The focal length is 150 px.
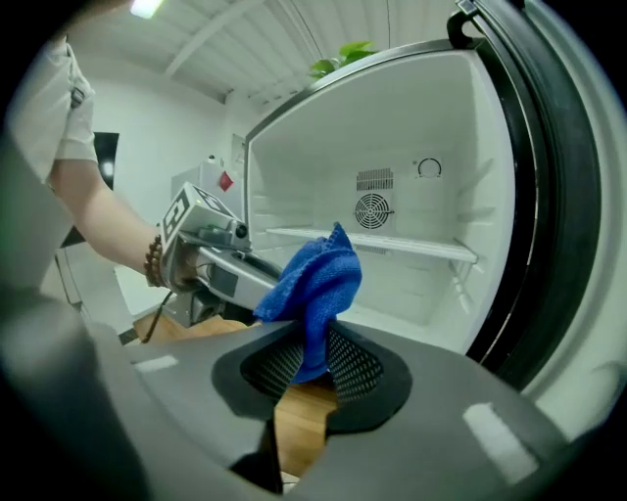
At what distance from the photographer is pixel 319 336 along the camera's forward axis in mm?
99

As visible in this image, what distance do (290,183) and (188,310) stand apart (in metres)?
0.337

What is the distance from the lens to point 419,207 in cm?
25.9

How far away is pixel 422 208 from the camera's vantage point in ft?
0.840

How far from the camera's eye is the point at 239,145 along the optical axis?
1.697m

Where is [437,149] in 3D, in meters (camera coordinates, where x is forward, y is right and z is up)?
(0.207, 0.233, 0.190)

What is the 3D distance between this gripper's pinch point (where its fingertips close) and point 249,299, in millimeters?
49

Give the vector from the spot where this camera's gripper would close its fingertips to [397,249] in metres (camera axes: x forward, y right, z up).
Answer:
(0.052, 0.100, 0.051)

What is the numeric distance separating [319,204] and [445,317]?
386 mm

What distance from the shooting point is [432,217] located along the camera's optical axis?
24.5cm

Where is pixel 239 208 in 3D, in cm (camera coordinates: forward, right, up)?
(144.9, -82.3, 41.0)

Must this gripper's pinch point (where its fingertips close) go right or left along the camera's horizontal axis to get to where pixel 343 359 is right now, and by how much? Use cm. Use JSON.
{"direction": "right", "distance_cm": 2.3}

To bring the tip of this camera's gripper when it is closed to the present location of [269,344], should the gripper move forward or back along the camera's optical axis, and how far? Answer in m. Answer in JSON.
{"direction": "back", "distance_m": 0.039}

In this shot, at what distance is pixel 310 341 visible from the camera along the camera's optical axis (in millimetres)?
99

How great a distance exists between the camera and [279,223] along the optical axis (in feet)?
1.155

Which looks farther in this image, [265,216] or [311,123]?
[265,216]

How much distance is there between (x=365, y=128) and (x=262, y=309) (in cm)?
29.5

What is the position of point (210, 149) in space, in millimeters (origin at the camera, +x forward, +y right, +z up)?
(1382, -1304, 1202)

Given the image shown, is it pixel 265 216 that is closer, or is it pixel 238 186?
pixel 265 216

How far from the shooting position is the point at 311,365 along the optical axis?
0.324 ft

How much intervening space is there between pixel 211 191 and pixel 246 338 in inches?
57.36

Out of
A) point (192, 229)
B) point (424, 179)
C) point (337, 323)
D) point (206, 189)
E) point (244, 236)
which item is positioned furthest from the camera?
point (206, 189)

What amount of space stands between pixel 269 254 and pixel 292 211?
125 millimetres

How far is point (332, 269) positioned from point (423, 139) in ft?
0.958

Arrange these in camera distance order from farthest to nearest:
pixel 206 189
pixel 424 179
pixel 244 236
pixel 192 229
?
pixel 206 189 → pixel 424 179 → pixel 244 236 → pixel 192 229

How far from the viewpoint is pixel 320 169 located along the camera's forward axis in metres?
0.397

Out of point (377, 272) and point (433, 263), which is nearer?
point (433, 263)
